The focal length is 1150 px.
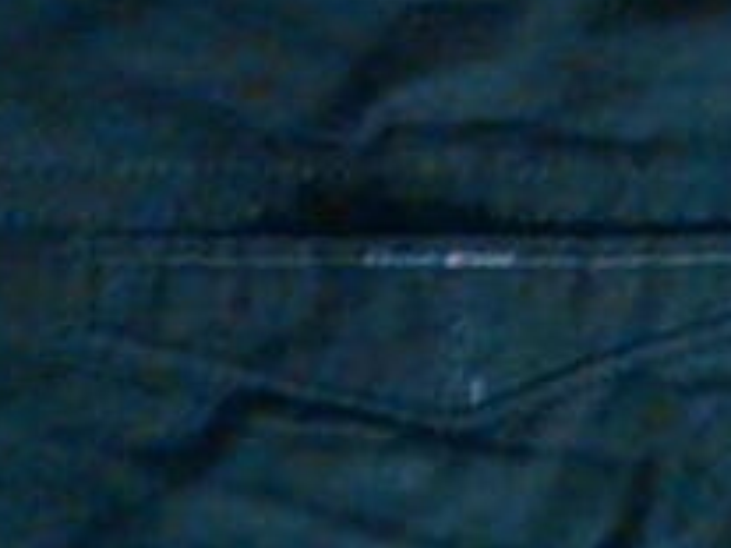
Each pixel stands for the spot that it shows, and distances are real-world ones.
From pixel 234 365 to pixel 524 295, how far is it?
0.065 metres

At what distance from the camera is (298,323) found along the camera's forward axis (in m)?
0.246

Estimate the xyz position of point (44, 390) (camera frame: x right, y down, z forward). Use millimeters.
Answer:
(-65, 23, 239)

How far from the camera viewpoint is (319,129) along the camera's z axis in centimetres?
24.8

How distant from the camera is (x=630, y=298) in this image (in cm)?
25.8

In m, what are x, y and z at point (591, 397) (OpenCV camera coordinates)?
(0.051, 0.027, 0.258)

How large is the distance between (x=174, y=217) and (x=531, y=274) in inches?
3.08

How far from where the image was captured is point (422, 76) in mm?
249

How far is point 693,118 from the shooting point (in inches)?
10.13

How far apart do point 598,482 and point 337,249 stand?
0.258 feet

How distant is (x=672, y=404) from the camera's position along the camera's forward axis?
26.1 centimetres

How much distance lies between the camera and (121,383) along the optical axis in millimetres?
241

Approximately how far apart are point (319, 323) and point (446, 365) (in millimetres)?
29

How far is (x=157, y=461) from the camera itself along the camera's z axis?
0.242 metres

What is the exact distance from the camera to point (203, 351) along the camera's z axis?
24.4cm

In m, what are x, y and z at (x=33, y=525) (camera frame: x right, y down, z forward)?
(-0.066, 0.050, 0.238)
